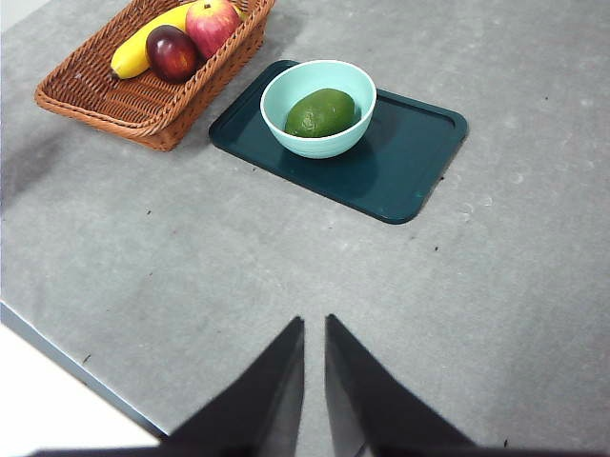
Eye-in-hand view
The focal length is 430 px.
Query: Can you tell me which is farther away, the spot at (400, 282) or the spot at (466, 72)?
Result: The spot at (466, 72)
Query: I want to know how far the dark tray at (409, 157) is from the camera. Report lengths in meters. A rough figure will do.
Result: About 0.46 m
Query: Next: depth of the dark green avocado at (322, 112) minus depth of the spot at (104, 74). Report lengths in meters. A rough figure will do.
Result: About -0.12 m
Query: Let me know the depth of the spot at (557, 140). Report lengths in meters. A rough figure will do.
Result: About 0.46 m
